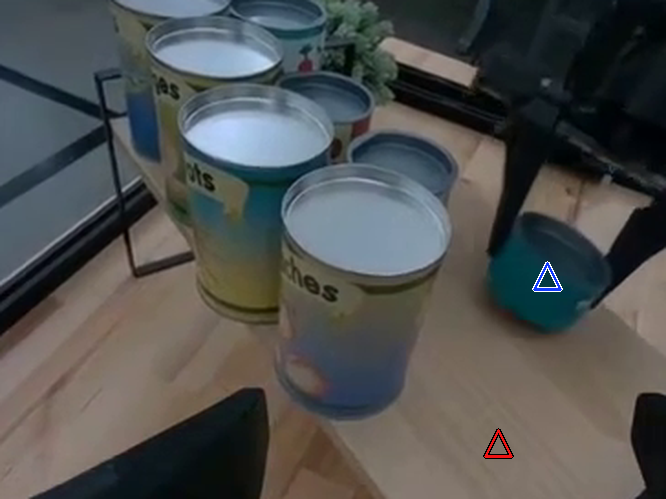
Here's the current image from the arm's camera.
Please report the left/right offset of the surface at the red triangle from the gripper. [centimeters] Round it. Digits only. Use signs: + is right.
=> 3
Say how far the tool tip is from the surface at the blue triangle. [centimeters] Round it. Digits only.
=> 23
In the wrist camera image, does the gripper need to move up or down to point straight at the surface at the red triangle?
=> down
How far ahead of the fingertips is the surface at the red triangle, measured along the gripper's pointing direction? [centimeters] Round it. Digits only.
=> 16
